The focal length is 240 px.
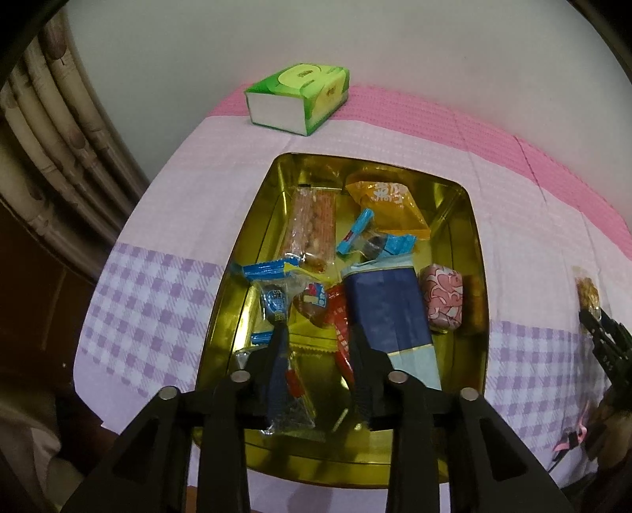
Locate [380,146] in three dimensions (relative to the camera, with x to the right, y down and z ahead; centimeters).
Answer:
(8.0, -15.2, 27.2)

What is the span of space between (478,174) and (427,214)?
13.5 centimetres

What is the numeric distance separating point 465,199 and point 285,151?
0.207 metres

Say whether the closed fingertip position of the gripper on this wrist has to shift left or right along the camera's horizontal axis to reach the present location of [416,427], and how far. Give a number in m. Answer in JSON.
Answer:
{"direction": "right", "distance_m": 0.028}

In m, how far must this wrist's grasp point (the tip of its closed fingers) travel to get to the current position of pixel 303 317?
0.018

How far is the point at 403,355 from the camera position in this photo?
143 mm

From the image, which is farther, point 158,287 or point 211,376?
point 158,287

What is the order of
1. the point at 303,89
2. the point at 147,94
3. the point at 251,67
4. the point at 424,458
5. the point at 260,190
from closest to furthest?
the point at 424,458 < the point at 260,190 < the point at 303,89 < the point at 251,67 < the point at 147,94

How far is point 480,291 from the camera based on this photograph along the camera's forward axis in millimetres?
144

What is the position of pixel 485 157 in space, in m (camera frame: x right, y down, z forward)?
(0.257, -0.167, 0.275)

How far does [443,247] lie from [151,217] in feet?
1.028

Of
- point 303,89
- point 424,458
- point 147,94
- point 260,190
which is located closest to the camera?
point 424,458

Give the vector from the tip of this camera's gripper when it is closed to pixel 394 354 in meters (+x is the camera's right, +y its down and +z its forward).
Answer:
(0.050, 0.021, 0.012)

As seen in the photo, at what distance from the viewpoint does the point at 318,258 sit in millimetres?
188

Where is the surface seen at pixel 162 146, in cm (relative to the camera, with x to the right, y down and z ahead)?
(-47.3, -37.3, 56.7)

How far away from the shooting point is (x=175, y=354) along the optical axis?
16.9 centimetres

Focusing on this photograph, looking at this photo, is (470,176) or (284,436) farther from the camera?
(470,176)

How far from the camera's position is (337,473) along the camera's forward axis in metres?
0.129

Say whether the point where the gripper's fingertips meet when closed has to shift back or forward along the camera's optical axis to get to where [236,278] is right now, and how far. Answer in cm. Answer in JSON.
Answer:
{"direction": "forward", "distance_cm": 2.9}

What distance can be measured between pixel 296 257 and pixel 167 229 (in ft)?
0.499

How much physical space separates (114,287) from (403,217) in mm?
296

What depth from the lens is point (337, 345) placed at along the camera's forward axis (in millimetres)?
155

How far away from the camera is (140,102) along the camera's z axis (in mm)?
410

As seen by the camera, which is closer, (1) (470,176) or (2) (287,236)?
(2) (287,236)

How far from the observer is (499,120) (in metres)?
0.309

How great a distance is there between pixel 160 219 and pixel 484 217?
0.367 m

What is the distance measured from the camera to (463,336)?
15.4 cm
